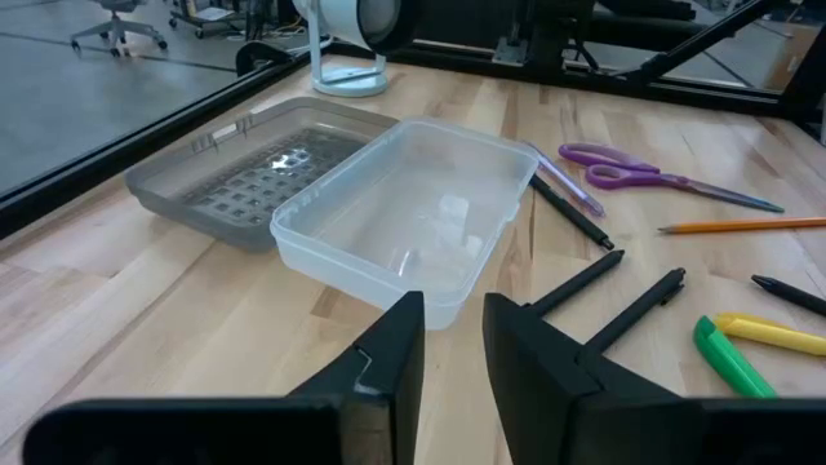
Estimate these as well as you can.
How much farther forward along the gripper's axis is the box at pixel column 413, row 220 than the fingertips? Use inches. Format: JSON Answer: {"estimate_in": 8.9}
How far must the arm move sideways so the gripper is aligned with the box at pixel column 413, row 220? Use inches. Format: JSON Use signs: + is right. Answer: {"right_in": -0.5}
